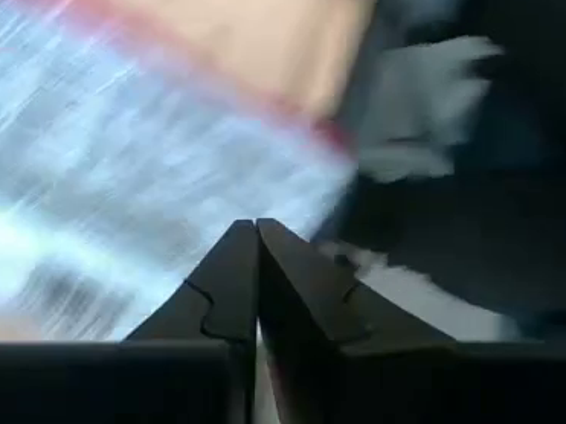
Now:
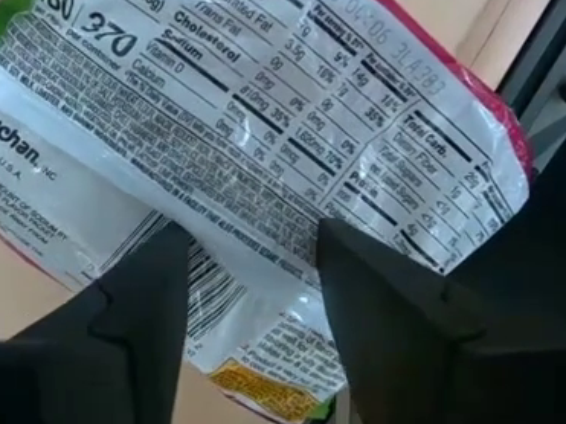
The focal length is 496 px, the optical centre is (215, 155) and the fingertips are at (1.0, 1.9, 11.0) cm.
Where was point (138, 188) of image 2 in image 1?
[38, 222]
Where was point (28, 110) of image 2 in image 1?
out of view
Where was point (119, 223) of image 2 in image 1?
[30, 250]
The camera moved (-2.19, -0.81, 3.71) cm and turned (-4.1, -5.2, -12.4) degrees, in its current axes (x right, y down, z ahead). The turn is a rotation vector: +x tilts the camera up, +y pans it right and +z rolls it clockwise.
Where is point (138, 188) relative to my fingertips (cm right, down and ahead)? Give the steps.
Same point in image 1: (38, 222)
Lens distortion: small
Corrected for the turn = (38, 222) rotated by (4.1, 5.2, 12.4) degrees = (82, 152)
Parallax in x = 82 - 138 = -56 px
Pixels from centre = 82 - 215 = -133 px
Depth = (focal length · move right - pixels from centre · move ahead) / parallax = (496 · (-2.19) - (-133) · 3.71) / (-56) = (-1086.24 - (-493.43)) / (-56) = -592.81 / (-56) = 10.6 cm
Right of the camera = (x - centre x) · depth / focal length = (138 - 215) · 10.6 / 496 = -1.6 cm
Down from the camera = (y - centre y) · depth / focal length = (188 - 155) · 10.6 / 496 = 0.7 cm
From the fingertips = (right, down, depth) - fingertips = (-1.6, 0.7, 10.6) - (1.0, 1.9, 11.0) = (-2.6, -1.2, -0.4) cm
Would closing now pinch that exact spot? maybe
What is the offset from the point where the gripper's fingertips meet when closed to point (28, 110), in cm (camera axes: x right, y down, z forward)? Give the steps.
Same point in image 1: out of view, so can't triangulate
Estimated depth ≈ 10.1 cm
Right of the camera = (x - centre x) · depth / focal length = (28 - 215) · 10.1 / 496 = -3.8 cm
Down from the camera = (y - centre y) · depth / focal length = (110 - 155) · 10.1 / 496 = -0.9 cm
From the fingertips = (right, down, depth) - fingertips = (-3.8, -0.9, 10.1) - (1.0, 1.9, 11.0) = (-4.8, -2.8, -0.9) cm
Would closing now pinch that exact spot? no
